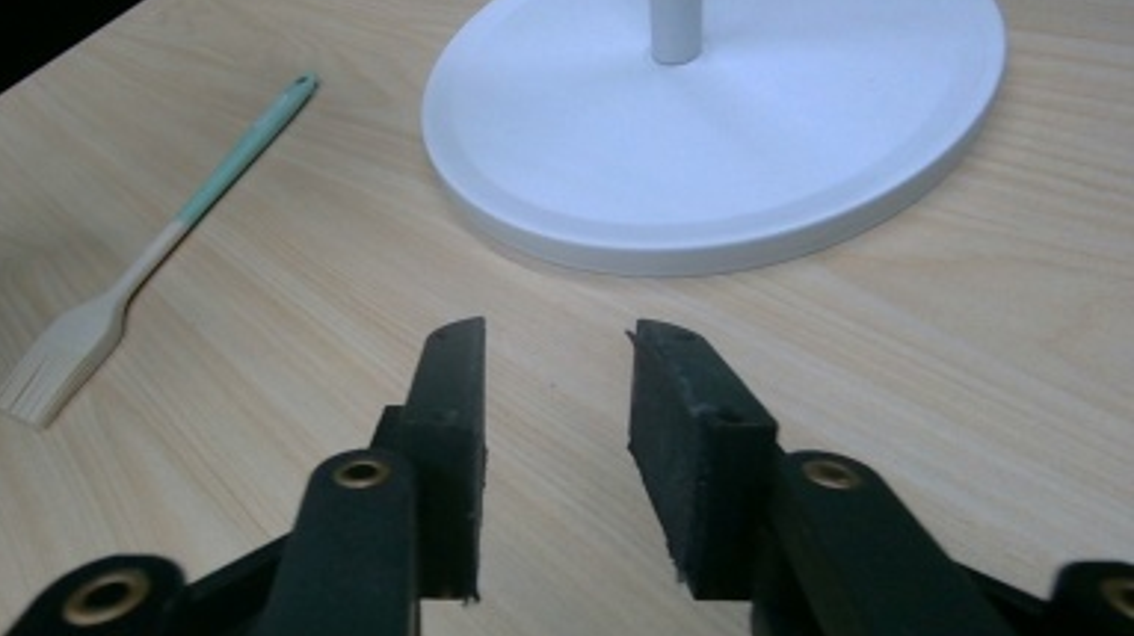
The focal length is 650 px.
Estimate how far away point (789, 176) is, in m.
0.197
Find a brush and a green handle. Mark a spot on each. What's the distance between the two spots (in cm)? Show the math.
Brush: pixel (75, 341), depth ≈ 24.4 cm
Green handle: pixel (282, 110), depth ≈ 30.7 cm
Offset across the image ≈ 12.4 cm
Depth offset = 30.7 - 24.4 = 6.3 cm
Distance = √(offset across the image² + depth offset²) = √(12.4² + 6.3²) = 13.9 cm
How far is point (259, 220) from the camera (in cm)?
27.1
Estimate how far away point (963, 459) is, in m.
0.148
